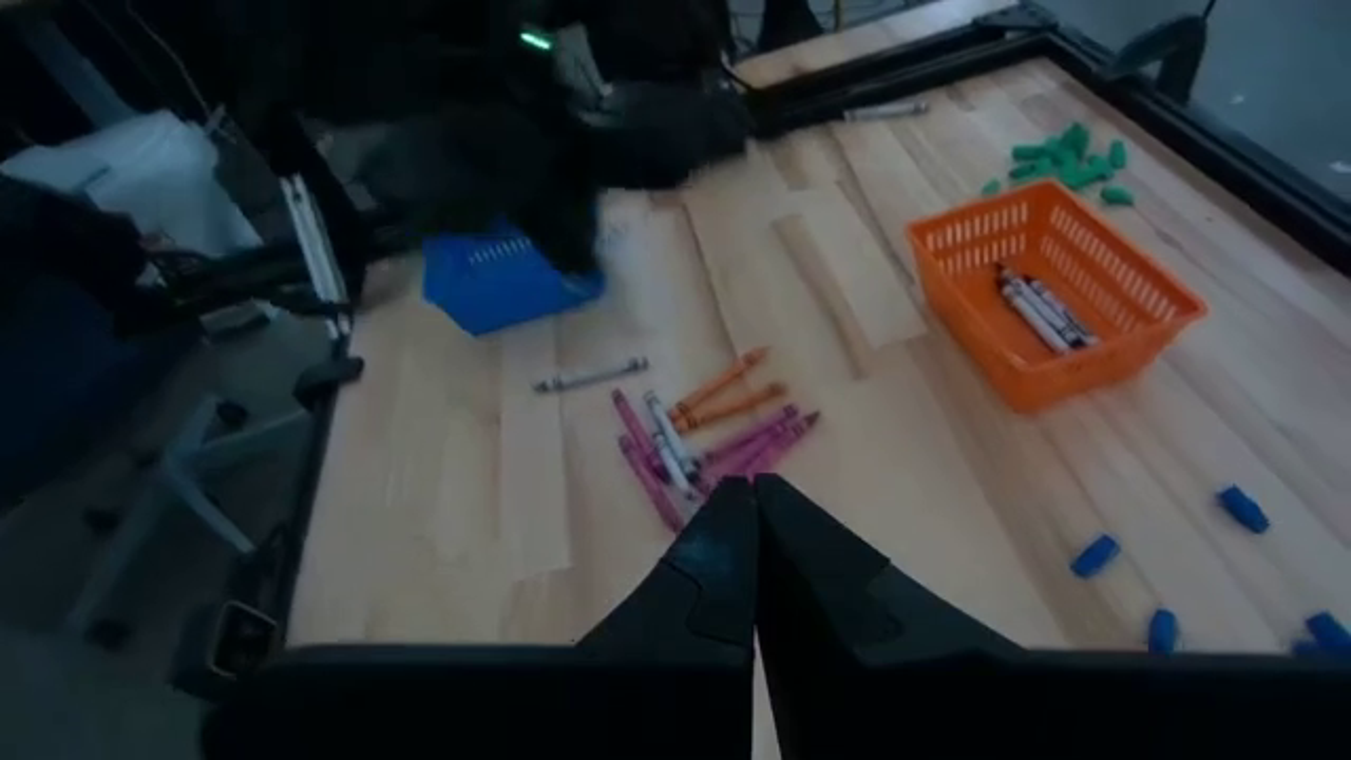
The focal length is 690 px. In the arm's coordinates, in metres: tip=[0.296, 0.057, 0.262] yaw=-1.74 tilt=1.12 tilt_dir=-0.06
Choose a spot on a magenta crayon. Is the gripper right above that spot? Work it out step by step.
Magenta crayon: at (668, 514)
Where the gripper would land: below the picture
Error right in the picture ≈ -0.081 m
Error up in the picture ≈ 0.173 m
Picture right, in the arm's axes = (cos(yaw), sin(yaw)) = (cos(-1.74), sin(-1.74)) = (-0.168, -0.986)
Picture up, in the arm's axes = (-sin(yaw), cos(yaw)) = (0.986, -0.168)
Move = error right × picture right + error up × picture up = -0.081 × (-0.168, -0.986) + 0.173 × (0.986, -0.168) = (0.184, 0.051) m
Goal = tip + move = (0.296, 0.057) + (0.184, 0.051) = (0.480, 0.108) m
Length of the move = √(0.184² + 0.051²) = 0.191 m
Lined up (within 0.02 m)? 0.191 ≥ 0.02, so no
